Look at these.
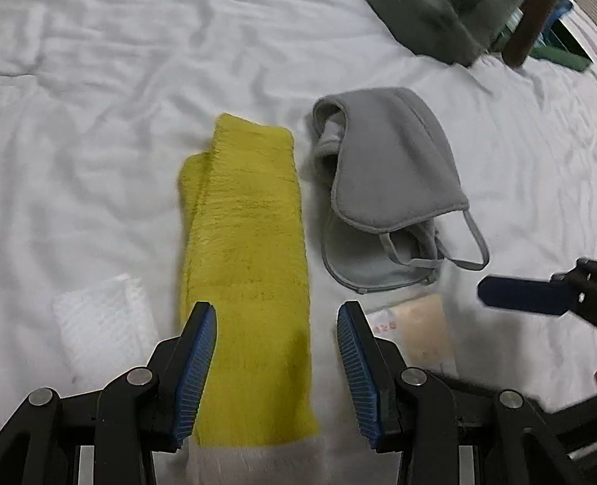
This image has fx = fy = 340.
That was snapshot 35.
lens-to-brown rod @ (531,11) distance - 19 cm.
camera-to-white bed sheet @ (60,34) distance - 20 cm.
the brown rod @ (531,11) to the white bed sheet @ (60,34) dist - 40 cm.
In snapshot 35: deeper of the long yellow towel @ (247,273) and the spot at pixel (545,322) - The spot at pixel (545,322).
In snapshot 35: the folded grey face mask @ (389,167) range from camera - 17 cm.
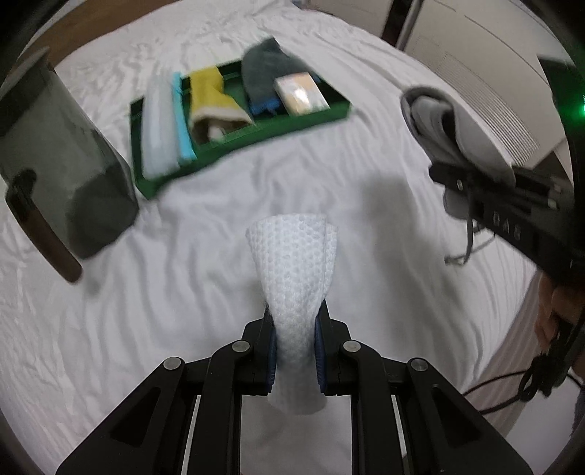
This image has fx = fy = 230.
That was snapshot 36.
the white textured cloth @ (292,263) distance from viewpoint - 10 cm.
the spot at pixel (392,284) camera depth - 20 cm.
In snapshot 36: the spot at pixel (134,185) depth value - 22 cm.
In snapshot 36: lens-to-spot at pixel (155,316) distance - 17 cm.
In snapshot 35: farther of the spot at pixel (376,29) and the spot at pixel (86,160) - The spot at pixel (376,29).
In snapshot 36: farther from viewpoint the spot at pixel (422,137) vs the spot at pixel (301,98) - The spot at pixel (301,98).
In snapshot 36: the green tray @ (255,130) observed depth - 23 cm.
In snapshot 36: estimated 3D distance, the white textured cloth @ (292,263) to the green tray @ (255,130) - 19 cm.
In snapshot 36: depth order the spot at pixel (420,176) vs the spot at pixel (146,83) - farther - The spot at pixel (146,83).
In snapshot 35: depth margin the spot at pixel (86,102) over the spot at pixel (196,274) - 4 cm.
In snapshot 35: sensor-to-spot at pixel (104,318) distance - 15 cm.
